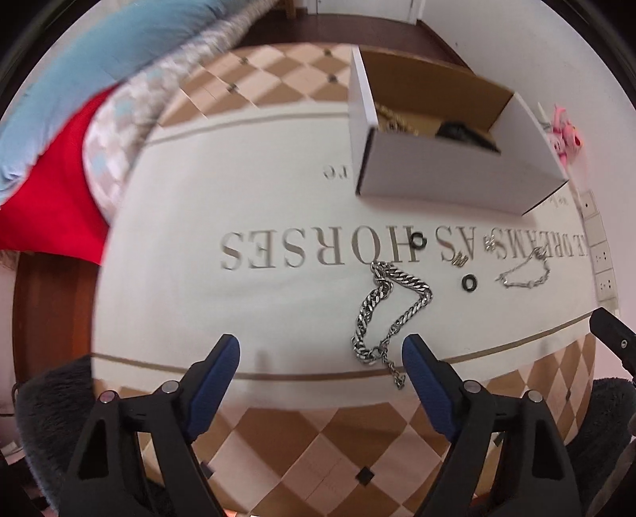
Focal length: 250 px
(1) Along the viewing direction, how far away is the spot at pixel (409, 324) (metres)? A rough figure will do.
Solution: roughly 0.16 metres
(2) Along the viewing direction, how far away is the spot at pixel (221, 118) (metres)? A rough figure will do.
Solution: roughly 0.21 metres
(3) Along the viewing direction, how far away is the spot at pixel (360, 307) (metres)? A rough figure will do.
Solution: roughly 0.16 metres
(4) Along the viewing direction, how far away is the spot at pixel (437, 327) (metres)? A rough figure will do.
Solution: roughly 0.15 metres
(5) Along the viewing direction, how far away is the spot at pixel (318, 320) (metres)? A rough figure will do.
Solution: roughly 0.16 metres
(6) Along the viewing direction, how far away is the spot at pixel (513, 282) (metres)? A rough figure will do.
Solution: roughly 0.16 metres
